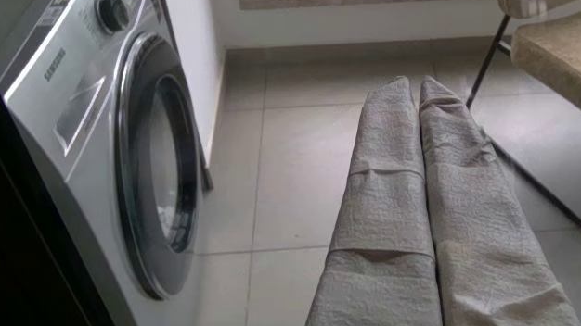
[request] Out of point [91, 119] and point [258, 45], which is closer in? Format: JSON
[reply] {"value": "point [91, 119]"}
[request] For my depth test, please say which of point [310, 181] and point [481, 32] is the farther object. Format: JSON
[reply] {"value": "point [481, 32]"}
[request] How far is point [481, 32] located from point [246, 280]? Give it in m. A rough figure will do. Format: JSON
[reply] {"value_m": 1.2}
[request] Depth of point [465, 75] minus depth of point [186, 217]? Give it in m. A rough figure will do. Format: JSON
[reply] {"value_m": 0.8}
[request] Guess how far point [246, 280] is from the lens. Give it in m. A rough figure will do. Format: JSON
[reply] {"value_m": 1.5}
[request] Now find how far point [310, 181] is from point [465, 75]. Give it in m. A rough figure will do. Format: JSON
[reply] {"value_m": 0.7}
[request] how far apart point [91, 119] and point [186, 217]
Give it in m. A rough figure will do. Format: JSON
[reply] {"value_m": 0.4}
